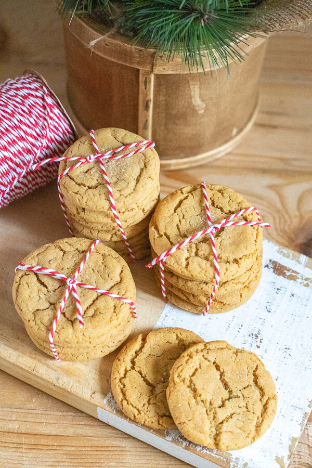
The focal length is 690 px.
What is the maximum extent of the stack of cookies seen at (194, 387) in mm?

113

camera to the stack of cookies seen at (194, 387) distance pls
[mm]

456

